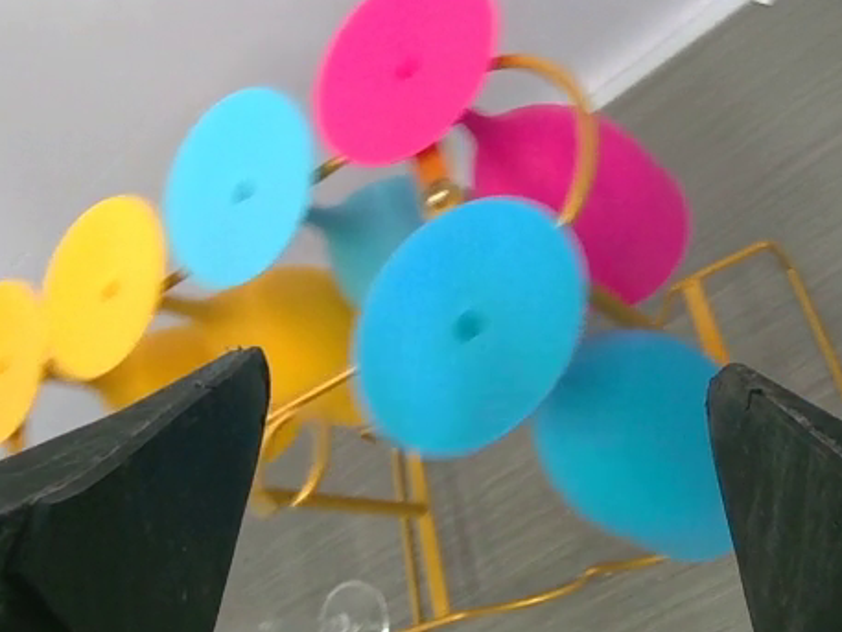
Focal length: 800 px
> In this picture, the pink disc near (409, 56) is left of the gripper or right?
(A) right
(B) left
(B) left
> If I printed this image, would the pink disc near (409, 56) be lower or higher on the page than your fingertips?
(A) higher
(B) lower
(A) higher
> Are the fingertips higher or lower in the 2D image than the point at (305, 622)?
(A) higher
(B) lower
(A) higher
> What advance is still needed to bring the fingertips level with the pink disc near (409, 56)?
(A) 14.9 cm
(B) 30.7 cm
(A) 14.9 cm
